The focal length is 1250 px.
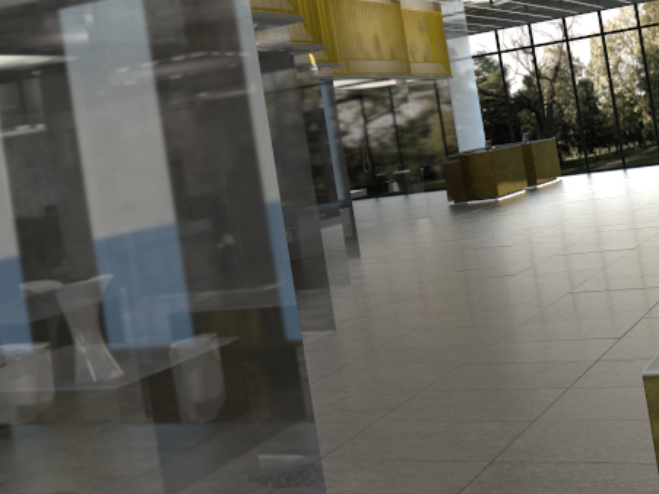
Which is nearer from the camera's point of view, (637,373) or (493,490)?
(493,490)

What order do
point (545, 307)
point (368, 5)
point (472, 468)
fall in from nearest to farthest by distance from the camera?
point (472, 468) → point (545, 307) → point (368, 5)

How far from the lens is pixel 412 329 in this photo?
51.2 feet

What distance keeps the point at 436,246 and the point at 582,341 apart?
13.2m

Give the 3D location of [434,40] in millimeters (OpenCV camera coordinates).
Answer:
(2976, -6200, 39309)

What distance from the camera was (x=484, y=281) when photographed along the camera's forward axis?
1971 cm

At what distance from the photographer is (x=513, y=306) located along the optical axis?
16.7m

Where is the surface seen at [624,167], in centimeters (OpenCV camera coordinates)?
(1024, -303, 5044)

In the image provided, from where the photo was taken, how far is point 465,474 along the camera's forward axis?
29.0 feet

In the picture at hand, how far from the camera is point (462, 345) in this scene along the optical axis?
14.1m

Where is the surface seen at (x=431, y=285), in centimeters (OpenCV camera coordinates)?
(140, 55, 1990)

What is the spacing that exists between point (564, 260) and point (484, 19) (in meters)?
25.9

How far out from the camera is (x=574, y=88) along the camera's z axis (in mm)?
50661

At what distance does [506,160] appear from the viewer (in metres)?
42.4

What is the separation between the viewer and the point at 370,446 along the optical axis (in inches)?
388

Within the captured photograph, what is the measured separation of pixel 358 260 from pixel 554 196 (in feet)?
47.5

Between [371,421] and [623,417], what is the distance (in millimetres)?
1826

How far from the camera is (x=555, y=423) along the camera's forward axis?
10.1m

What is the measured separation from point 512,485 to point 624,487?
2.06 feet

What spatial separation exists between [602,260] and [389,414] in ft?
34.1

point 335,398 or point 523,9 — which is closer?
point 335,398

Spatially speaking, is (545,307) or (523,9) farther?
(523,9)

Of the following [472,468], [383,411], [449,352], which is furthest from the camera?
[449,352]
